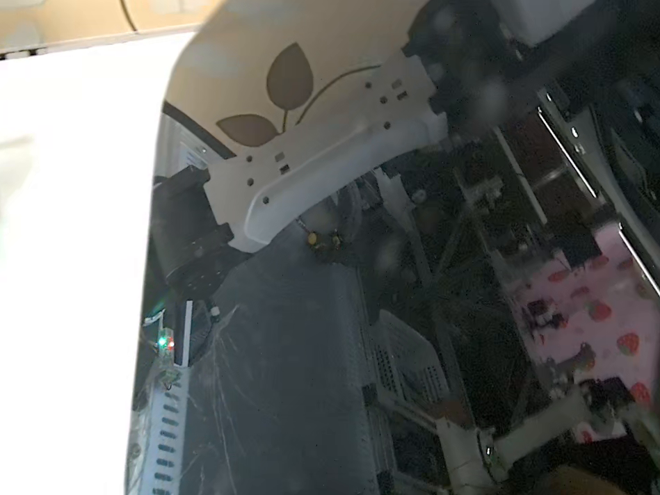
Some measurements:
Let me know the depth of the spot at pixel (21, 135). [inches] The camera is 18.4 inches from the spot at pixel (21, 135).
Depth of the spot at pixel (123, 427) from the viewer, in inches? Maybe 13.8 inches.
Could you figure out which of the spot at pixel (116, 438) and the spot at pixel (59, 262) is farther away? Probably the spot at pixel (59, 262).
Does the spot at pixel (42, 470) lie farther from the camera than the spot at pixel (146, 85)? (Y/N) N
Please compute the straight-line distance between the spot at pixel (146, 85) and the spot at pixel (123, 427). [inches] That's roughly 13.4 inches.
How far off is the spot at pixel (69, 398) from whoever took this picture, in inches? Estimated at 14.0 inches.
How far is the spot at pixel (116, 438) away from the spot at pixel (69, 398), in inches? The distance is about 1.8 inches.
